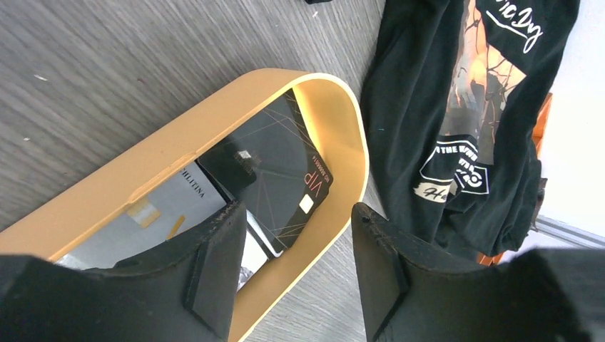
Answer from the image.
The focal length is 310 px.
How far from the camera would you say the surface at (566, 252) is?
Around 35 mm
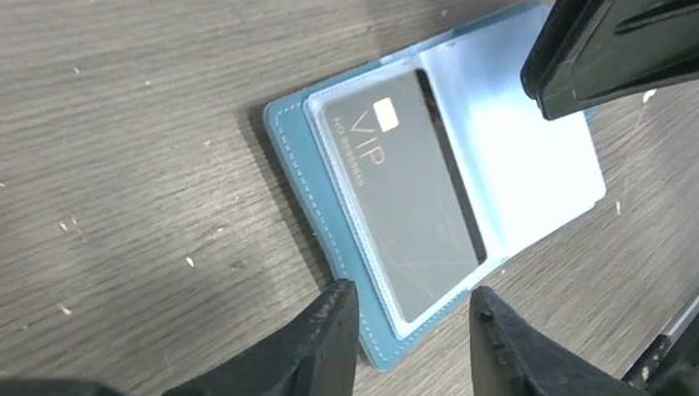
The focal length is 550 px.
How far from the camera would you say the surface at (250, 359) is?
Around 93 mm
